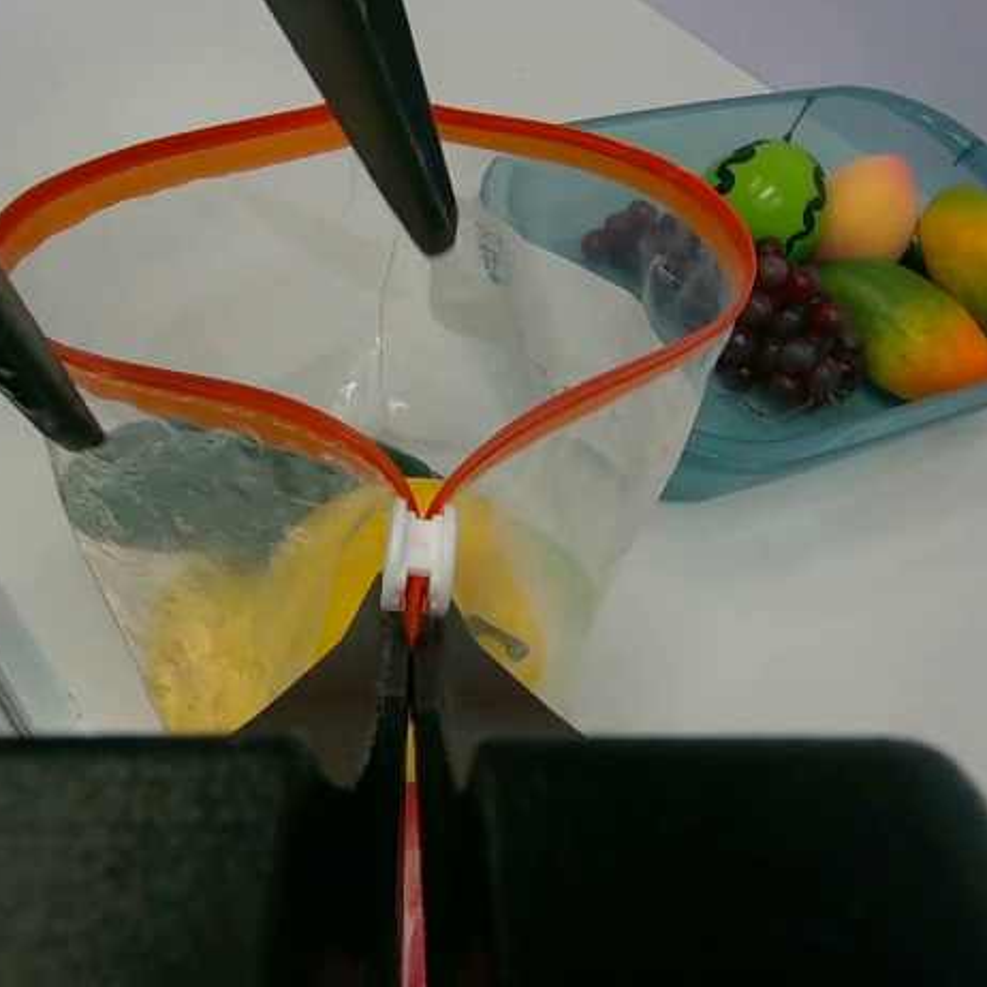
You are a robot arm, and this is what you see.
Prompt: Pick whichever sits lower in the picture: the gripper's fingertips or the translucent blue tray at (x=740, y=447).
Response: The gripper's fingertips.

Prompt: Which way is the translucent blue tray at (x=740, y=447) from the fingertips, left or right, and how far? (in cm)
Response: Right by 14.9 cm.

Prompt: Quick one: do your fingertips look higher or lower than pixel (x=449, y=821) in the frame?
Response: Higher.

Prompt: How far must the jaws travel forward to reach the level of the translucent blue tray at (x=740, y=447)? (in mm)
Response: Approximately 175 mm.

